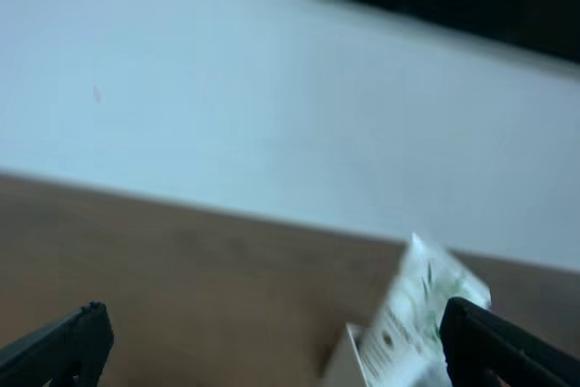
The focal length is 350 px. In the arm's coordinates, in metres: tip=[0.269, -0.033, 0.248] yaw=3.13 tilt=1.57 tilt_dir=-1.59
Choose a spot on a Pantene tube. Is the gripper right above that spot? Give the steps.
Pantene tube: at (400, 349)
Where the gripper would land: below the picture
Offset right in the picture ~ 0.140 m
Offset up in the picture ~ 0.119 m
Picture right, in the arm's axes = (cos(yaw), sin(yaw)) = (cos(3.13), sin(3.13)) = (-1.000, 0.012)
Picture up, in the arm's axes = (-sin(yaw), cos(yaw)) = (-0.012, -1.000)
Move = offset right * picture right + offset up * picture up = 0.140 * (-1.000, 0.012) + 0.119 * (-0.012, -1.000) = (-0.141, -0.117) m
Target = tip + move = (0.269, -0.033) + (-0.141, -0.117) = (0.128, -0.150) m
Length of the move = sqrt((-0.141)**2 + (-0.117)**2) = 0.183 m
Lined up (within 0.02 m)? 0.183 >= 0.02, so no
